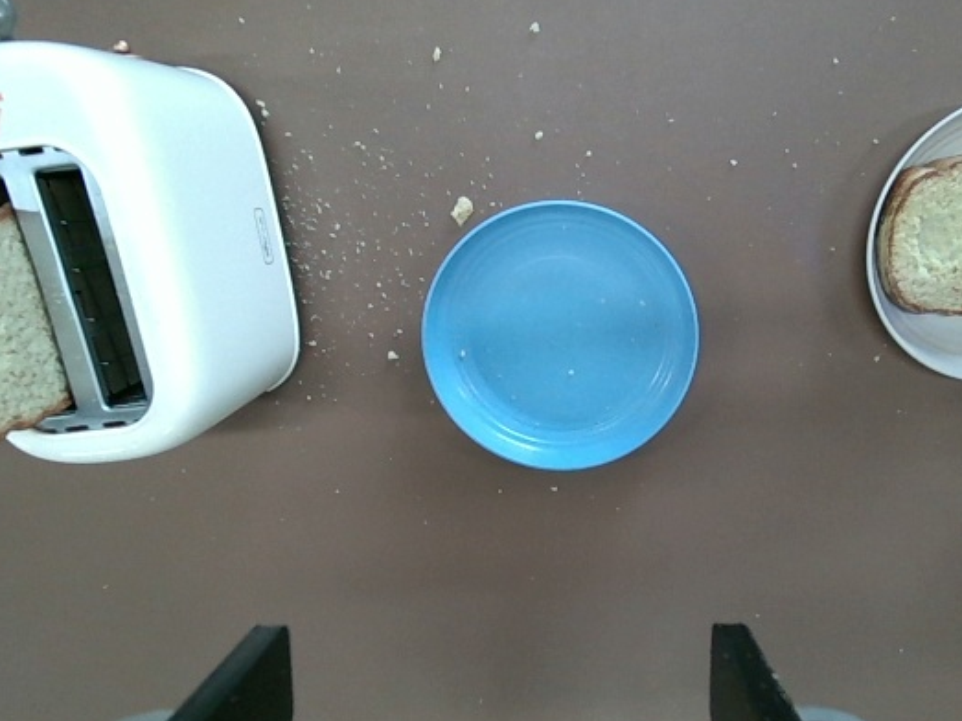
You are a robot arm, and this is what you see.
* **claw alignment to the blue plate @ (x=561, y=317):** Right 2 cm, up 7 cm
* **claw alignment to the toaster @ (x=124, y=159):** Left 20 cm, up 15 cm
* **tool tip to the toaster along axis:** 20 cm
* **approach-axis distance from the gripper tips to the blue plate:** 37 cm
